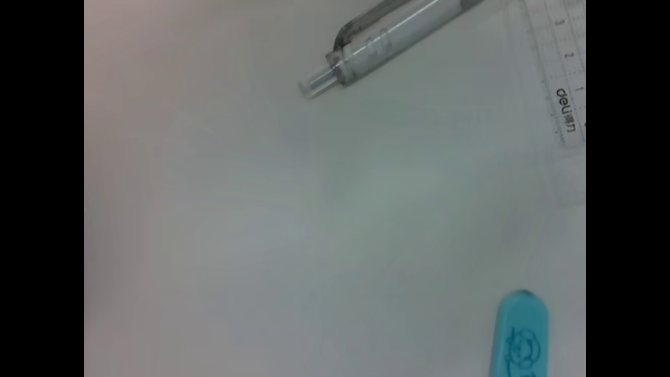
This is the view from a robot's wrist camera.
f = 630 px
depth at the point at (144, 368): 21 centimeters.
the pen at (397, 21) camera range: 19 centimeters.
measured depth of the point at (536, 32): 19 centimeters.
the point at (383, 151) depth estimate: 20 centimeters.
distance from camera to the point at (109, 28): 22 centimeters.
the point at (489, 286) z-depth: 19 centimeters.
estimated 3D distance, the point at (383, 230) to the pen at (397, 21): 7 centimeters.
